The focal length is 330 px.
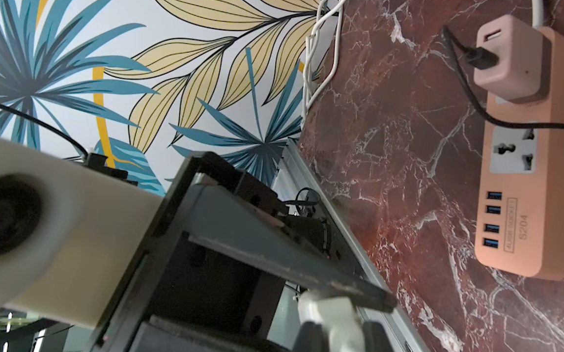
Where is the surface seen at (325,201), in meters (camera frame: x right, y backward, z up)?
(0.073, -0.528, -0.036)

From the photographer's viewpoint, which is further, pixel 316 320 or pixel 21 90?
pixel 21 90

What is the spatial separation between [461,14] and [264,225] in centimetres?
32.0

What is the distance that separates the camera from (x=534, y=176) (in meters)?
0.192

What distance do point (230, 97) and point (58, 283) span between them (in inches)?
23.82

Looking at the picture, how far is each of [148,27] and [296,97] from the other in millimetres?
298

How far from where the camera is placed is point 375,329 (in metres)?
0.089

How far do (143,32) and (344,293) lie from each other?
25.30 inches

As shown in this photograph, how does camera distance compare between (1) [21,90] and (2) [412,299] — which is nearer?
(2) [412,299]

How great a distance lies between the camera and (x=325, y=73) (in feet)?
2.055

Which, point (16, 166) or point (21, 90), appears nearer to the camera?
point (16, 166)

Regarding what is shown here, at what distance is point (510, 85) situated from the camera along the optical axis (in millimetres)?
182

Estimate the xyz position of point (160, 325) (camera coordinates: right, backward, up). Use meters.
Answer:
(-0.039, -0.126, -0.047)

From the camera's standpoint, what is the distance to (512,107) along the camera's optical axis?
211 mm

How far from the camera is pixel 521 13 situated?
0.244 metres

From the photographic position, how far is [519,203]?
0.199 m

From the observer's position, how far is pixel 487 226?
0.221 meters

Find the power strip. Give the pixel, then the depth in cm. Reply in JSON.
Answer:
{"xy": [526, 227], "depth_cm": 19.2}
